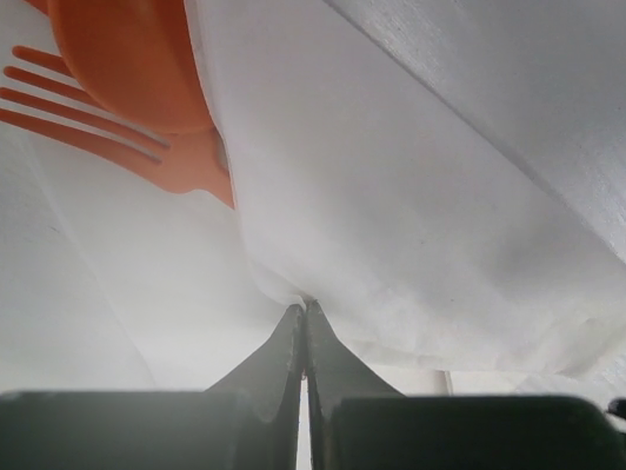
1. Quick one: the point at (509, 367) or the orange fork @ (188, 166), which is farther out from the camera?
The point at (509, 367).
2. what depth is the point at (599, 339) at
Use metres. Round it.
Approximately 0.16 m.
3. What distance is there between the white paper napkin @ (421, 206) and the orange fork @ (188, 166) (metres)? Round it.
Approximately 0.06 m.
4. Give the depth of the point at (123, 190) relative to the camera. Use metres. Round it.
Approximately 0.12 m.
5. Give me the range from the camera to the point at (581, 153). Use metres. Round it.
Approximately 0.13 m.
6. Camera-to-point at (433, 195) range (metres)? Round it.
Approximately 0.13 m.
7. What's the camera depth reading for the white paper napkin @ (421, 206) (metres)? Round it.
Approximately 0.13 m.
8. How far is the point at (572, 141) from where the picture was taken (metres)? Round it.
Approximately 0.12 m.
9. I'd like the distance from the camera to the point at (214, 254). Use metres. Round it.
Approximately 0.13 m.
